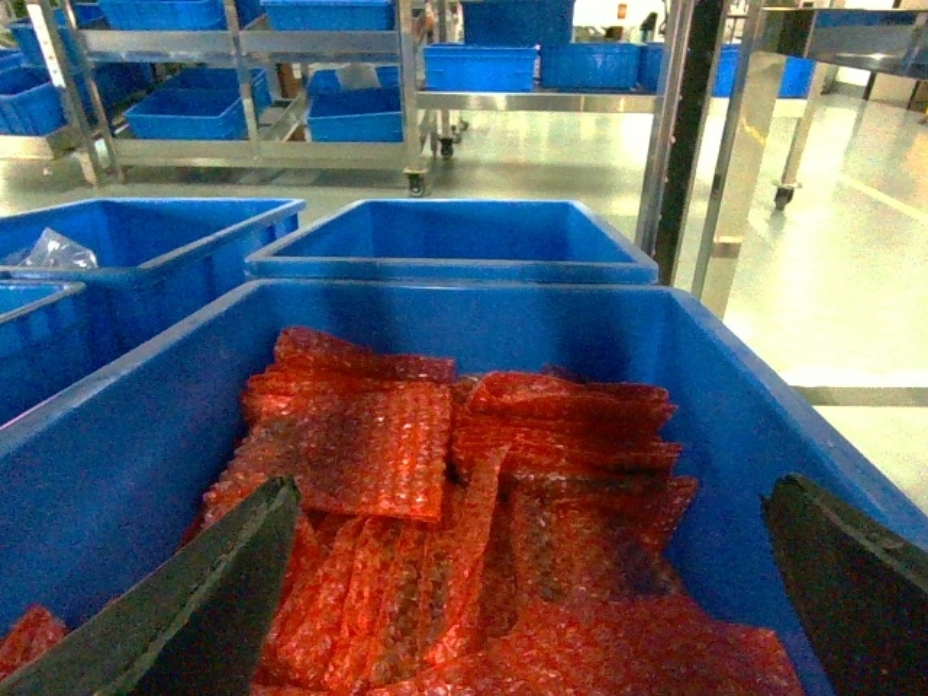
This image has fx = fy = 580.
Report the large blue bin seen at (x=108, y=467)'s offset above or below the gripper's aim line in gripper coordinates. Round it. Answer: 12 cm down
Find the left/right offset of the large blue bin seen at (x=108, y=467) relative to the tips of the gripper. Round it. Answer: 19 cm to the left
